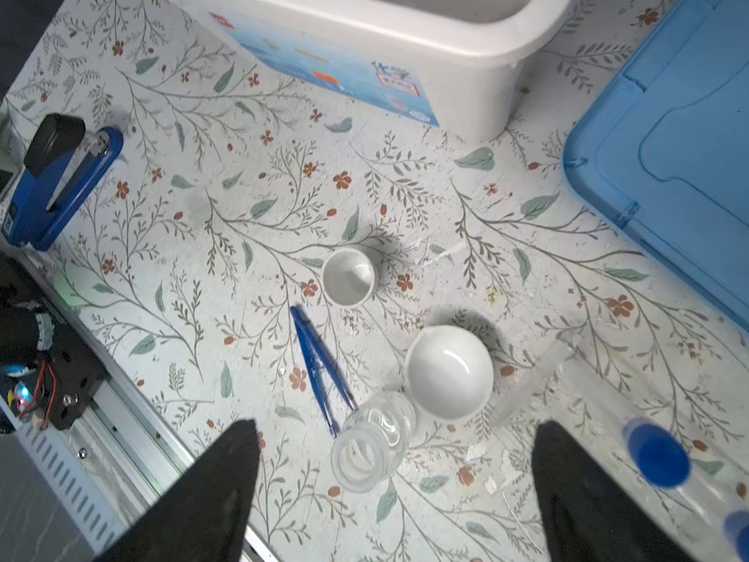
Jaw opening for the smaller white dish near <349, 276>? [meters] 0.047
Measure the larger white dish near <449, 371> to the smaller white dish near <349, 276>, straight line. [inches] 4.3
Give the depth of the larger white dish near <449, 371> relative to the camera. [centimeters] 29.1
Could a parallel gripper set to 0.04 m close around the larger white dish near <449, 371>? No
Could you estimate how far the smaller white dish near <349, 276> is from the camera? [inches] 12.7
